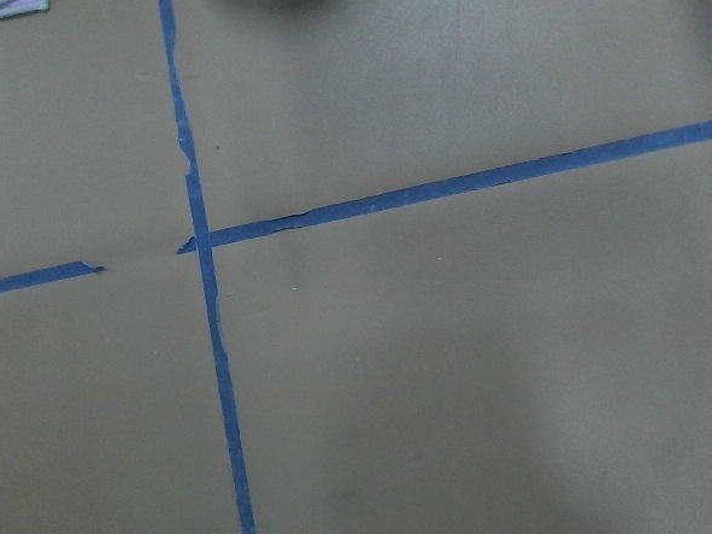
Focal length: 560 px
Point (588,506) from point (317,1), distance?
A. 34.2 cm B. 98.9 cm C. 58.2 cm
A
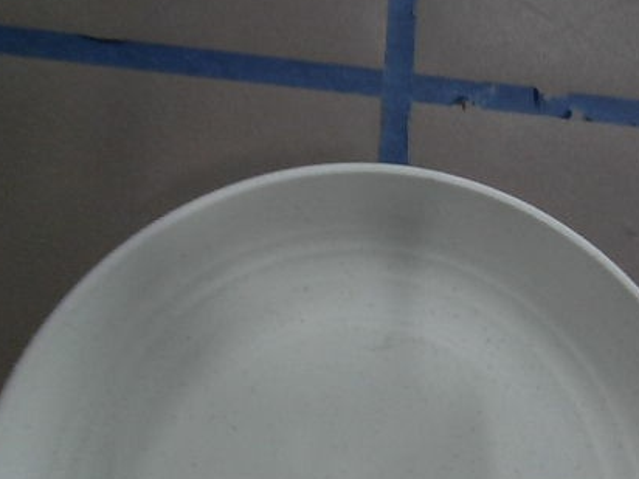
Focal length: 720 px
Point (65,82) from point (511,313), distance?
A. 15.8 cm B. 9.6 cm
A
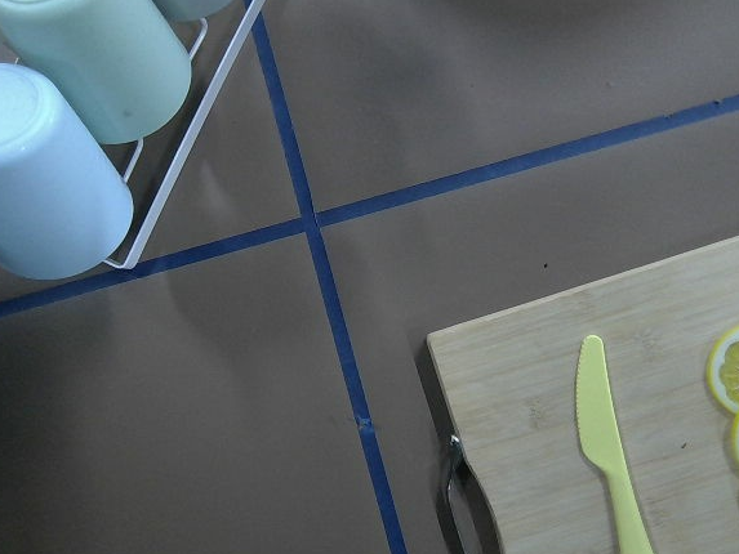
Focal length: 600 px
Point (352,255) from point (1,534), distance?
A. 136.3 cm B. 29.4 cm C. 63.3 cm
B
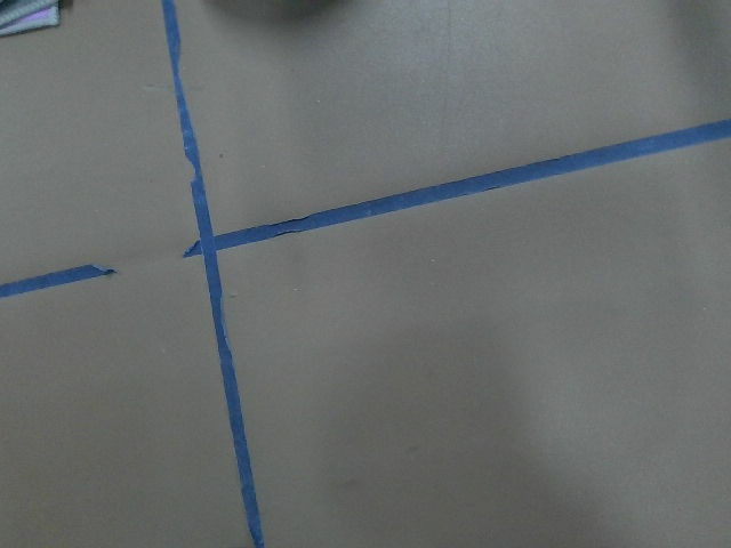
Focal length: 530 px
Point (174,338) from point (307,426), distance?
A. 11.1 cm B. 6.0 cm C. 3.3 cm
A
